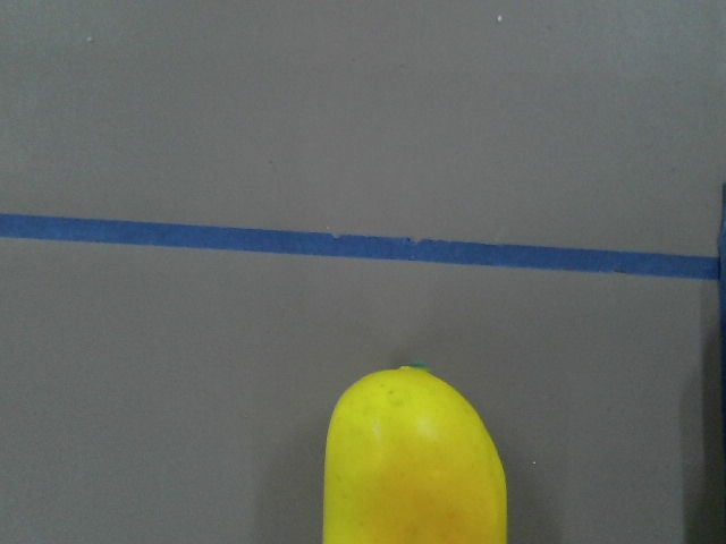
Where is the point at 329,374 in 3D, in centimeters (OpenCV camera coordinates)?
(-1.4, 4.1, 21.4)

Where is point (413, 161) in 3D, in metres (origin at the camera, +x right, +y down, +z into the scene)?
(0.021, -0.048, 0.224)

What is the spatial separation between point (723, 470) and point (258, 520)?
18.6 centimetres

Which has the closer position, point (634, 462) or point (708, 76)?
point (634, 462)

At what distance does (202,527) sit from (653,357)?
19.3 centimetres

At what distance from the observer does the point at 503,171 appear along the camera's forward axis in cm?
22.3

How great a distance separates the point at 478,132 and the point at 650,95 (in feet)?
0.253

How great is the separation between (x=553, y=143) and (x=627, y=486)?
0.468 feet

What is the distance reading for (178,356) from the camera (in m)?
0.214

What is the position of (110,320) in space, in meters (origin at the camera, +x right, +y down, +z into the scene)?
(-0.103, 0.019, 0.216)

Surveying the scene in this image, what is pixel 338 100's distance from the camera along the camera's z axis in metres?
0.227

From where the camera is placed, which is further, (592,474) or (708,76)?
(708,76)

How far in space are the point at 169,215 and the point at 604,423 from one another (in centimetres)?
19.6

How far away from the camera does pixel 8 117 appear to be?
0.224 m

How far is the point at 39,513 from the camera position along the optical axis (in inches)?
8.17

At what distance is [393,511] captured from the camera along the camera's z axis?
15.4cm

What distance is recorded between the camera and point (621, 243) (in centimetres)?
21.9

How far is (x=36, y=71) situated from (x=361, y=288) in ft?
0.554

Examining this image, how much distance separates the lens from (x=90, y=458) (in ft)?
0.689

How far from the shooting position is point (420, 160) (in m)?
0.224
